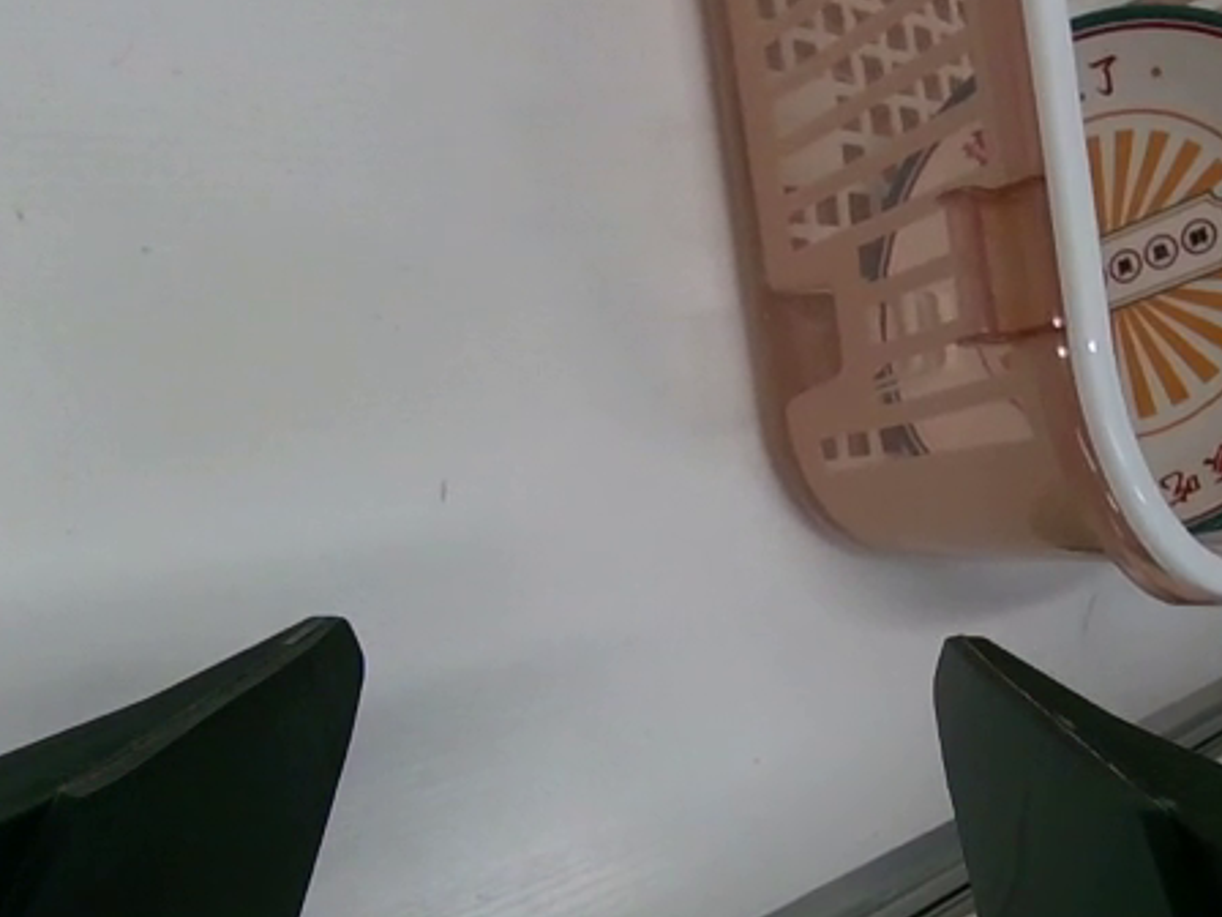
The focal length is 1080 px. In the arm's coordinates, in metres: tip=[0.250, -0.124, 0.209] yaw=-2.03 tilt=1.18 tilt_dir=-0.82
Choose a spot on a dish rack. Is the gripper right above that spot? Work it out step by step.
Dish rack: at (887, 6)
Spot straight below the gripper: (214, 671)
Error right in the picture ≈ 0.166 m
Error up in the picture ≈ 0.220 m
Picture right, in the arm's axes = (cos(yaw), sin(yaw)) = (cos(-2.03), sin(-2.03)) = (-0.443, -0.896)
Picture up, in the arm's axes = (-sin(yaw), cos(yaw)) = (0.896, -0.443)
Move = error right × picture right + error up × picture up = 0.166 × (-0.443, -0.896) + 0.220 × (0.896, -0.443) = (0.124, -0.246) m
Goal = tip + move = (0.250, -0.124) + (0.124, -0.246) = (0.374, -0.370) m
Distance to move = √(0.124² + (-0.246)²) = 0.275 m
Lined up (within 0.02 m)? 0.275 ≥ 0.02, so no
